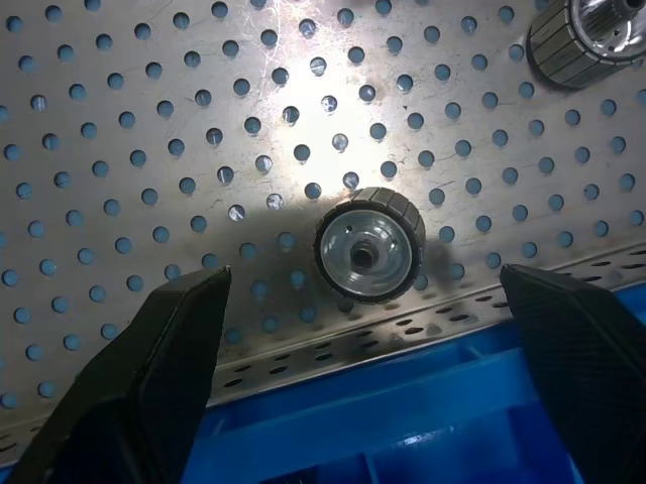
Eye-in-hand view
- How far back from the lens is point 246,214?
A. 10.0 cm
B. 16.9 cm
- B
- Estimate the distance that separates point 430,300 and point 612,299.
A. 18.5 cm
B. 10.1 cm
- B
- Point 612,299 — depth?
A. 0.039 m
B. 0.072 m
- B
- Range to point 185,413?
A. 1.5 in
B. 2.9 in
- B
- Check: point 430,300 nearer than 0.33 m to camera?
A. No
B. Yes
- B
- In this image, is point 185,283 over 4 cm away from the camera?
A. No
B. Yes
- B
